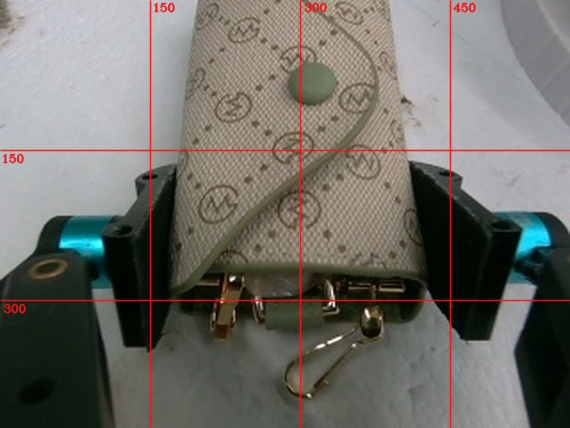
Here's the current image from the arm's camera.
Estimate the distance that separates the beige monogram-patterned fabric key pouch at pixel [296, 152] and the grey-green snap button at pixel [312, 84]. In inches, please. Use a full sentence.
The direct distance between the beige monogram-patterned fabric key pouch at pixel [296, 152] and the grey-green snap button at pixel [312, 84] works out to 0.6 inches.

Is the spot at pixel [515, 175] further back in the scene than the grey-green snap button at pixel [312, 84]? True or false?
True.

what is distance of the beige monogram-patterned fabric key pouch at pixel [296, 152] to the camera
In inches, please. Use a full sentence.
Looking through the camera, the beige monogram-patterned fabric key pouch at pixel [296, 152] is about 3.0 inches away.

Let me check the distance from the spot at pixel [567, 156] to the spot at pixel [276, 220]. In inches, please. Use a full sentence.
A straight line from the spot at pixel [567, 156] to the spot at pixel [276, 220] would be 4.0 inches long.

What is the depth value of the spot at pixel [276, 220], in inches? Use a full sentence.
The depth of the spot at pixel [276, 220] is 2.8 inches.

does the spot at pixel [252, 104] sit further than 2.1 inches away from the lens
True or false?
True.

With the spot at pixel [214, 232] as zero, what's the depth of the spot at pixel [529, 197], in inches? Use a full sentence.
Measured from the camera, the spot at pixel [529, 197] sits behind the spot at pixel [214, 232] by 1.8 inches.

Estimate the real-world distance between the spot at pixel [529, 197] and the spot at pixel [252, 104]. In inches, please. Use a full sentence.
From the spot at pixel [529, 197] to the spot at pixel [252, 104] it is 3.4 inches.

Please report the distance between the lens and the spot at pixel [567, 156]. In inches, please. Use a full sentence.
From the lens, the spot at pixel [567, 156] is about 4.8 inches away.

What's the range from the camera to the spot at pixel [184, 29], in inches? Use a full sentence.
The camera sees the spot at pixel [184, 29] at a depth of 5.5 inches.

